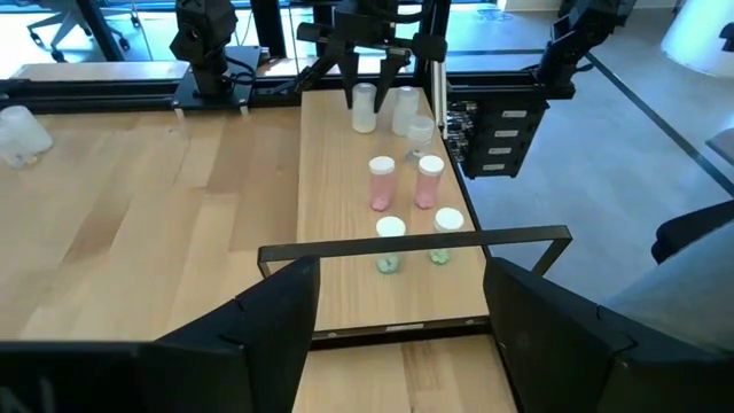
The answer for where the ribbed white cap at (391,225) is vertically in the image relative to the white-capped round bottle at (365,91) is down.
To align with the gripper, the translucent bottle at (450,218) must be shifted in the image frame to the left.
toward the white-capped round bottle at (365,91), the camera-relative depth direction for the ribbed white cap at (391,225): farther
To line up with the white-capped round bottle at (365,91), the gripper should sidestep left.
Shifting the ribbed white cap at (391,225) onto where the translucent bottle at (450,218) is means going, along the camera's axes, 5.5 centimeters to the right, 0.6 centimeters up and 0.6 centimeters forward.
